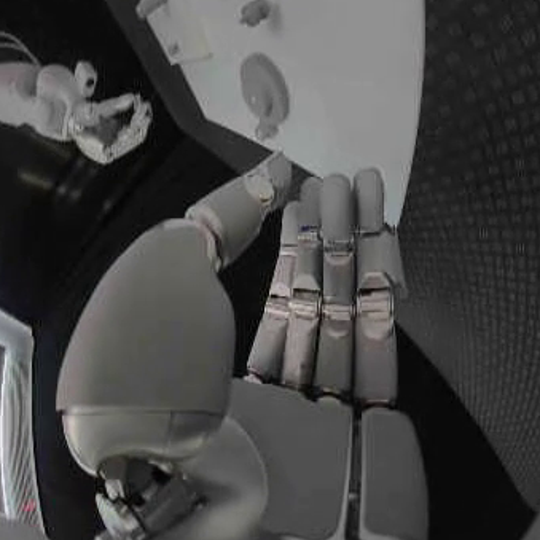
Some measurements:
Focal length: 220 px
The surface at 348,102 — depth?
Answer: 134 millimeters
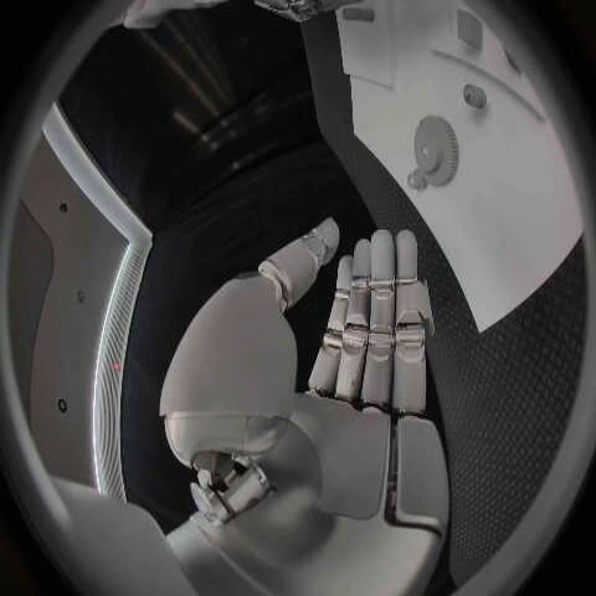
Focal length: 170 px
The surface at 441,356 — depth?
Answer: 211 millimeters
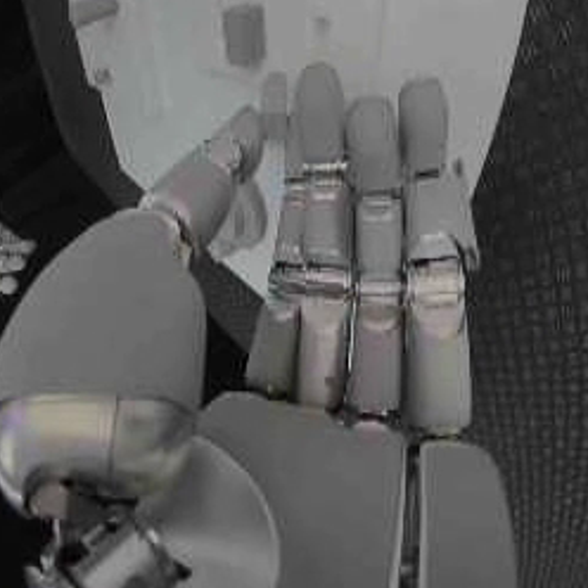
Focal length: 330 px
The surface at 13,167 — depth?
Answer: 861 millimeters
